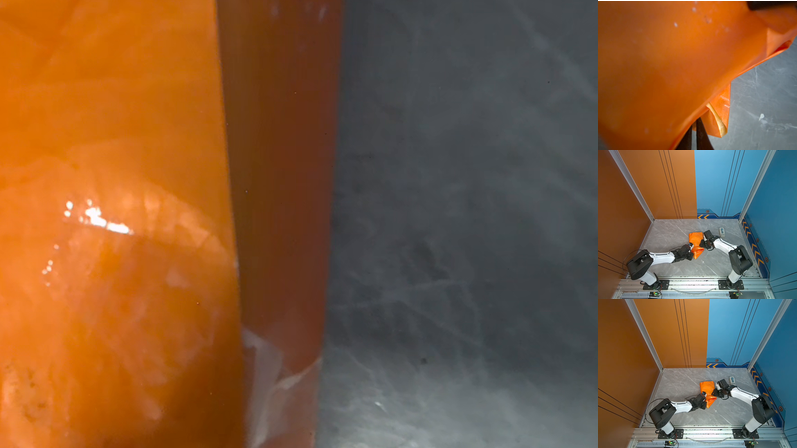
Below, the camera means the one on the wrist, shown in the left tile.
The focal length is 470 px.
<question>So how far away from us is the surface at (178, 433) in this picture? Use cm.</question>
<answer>6.8 cm</answer>
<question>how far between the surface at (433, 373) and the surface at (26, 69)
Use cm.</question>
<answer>12.1 cm</answer>
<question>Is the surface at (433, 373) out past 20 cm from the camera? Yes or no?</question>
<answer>No</answer>
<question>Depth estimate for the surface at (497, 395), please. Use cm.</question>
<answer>13.6 cm</answer>
